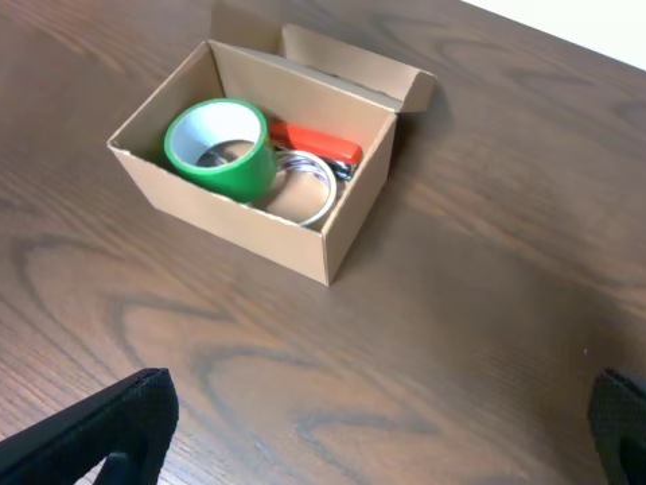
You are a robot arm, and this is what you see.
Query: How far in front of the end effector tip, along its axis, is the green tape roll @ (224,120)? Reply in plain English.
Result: The axial distance from the jaws to the green tape roll @ (224,120) is 13.2 inches.
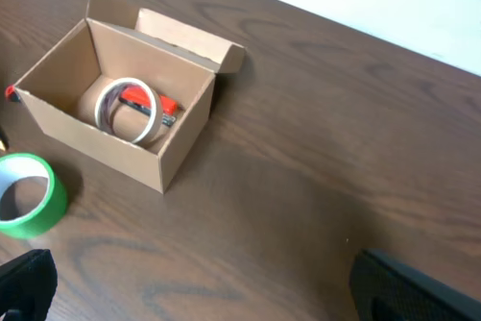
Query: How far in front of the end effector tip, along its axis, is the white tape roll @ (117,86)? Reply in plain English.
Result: The axial distance from the jaws to the white tape roll @ (117,86) is 13.6 inches.
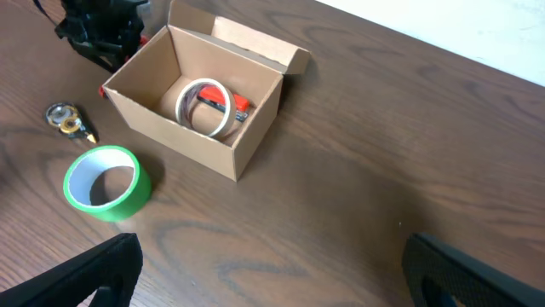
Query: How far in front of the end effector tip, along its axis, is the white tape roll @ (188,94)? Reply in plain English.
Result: The axial distance from the jaws to the white tape roll @ (188,94) is 13.7 inches.
